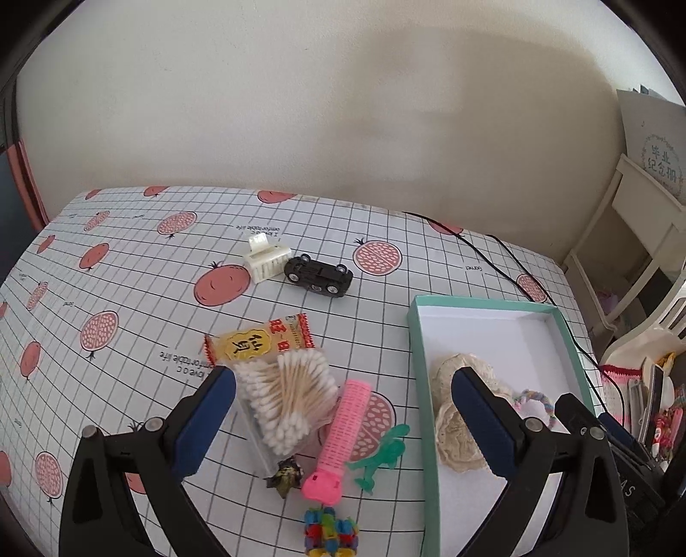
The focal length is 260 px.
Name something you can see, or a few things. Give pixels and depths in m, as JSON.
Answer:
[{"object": "grid-patterned tablecloth", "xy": [142, 257], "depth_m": 0.306}, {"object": "pink hair roller", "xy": [341, 437], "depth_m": 0.176}, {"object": "white clip", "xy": [264, 259], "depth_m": 0.279}, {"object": "yellow snack packet", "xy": [257, 341], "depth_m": 0.220}, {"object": "black toy car", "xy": [320, 277], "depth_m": 0.278}, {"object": "teal-rimmed box", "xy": [418, 364], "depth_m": 0.232}]

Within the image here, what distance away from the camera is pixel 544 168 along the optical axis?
0.347 m

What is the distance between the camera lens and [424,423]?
0.654ft

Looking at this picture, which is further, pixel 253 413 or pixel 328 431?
pixel 328 431

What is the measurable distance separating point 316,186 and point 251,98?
0.741 ft

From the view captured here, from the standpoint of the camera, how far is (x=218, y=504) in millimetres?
145

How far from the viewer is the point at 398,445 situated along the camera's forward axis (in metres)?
0.188

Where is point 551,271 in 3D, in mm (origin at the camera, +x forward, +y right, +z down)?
(381, 395, -45)

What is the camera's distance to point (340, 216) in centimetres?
39.6

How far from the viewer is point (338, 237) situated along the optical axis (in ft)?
1.189

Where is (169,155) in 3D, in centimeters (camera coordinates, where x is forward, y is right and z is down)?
(45.3, -40.2, -32.4)

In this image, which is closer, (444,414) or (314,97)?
(444,414)

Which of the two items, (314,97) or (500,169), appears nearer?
(314,97)

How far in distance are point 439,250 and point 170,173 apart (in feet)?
2.018

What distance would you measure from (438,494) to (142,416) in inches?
10.49

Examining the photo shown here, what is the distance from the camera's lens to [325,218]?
388 millimetres

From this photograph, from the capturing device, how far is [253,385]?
166mm

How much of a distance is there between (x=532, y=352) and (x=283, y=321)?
299 millimetres
